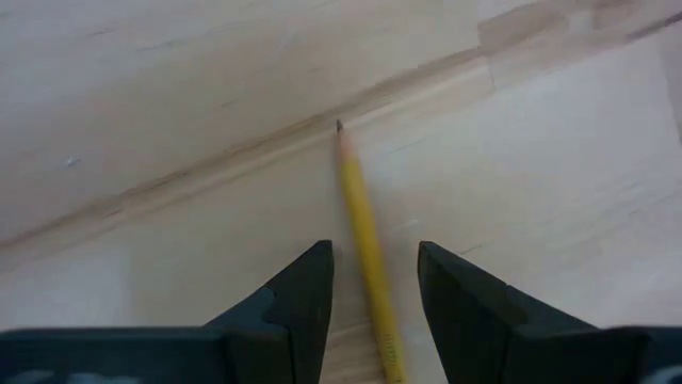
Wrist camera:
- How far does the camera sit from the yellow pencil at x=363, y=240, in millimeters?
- 96 mm or so.
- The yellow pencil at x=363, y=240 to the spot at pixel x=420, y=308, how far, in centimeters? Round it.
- About 3 cm apart.
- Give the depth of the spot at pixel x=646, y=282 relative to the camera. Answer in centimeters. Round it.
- About 11 cm from the camera.
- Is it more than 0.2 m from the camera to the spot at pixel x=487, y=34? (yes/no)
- No
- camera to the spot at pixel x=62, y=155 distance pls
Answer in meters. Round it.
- It's 0.09 m away.
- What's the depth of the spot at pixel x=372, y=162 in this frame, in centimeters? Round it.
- Close to 10 cm.
